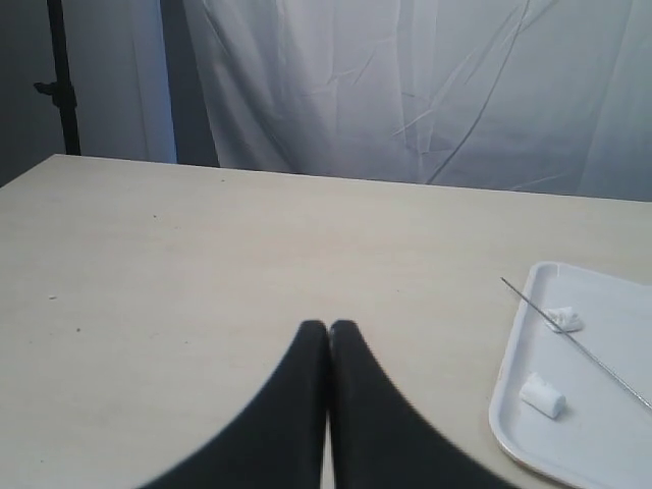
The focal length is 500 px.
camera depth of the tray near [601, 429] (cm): 34.1
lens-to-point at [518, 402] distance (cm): 35.7
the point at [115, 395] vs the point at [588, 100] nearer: point at [115, 395]
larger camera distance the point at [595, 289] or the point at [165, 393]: point at [595, 289]
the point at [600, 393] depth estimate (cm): 36.9
